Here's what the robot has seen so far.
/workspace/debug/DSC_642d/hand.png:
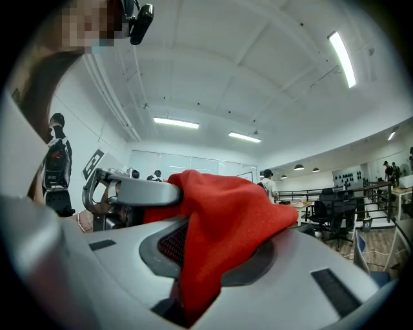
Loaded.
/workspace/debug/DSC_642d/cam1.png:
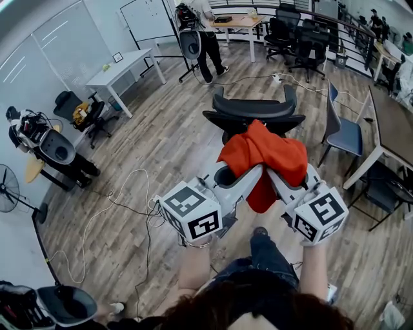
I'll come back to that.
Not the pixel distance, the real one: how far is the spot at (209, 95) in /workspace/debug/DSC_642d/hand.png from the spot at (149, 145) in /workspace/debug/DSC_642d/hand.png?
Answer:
283 cm
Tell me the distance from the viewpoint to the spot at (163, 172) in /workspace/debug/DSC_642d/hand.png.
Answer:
340 cm
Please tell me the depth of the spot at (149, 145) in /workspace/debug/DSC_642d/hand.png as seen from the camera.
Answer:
343 cm
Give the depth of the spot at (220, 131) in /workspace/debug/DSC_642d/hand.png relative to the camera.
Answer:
413 cm
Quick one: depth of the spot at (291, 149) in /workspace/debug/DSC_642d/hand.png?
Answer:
309 cm
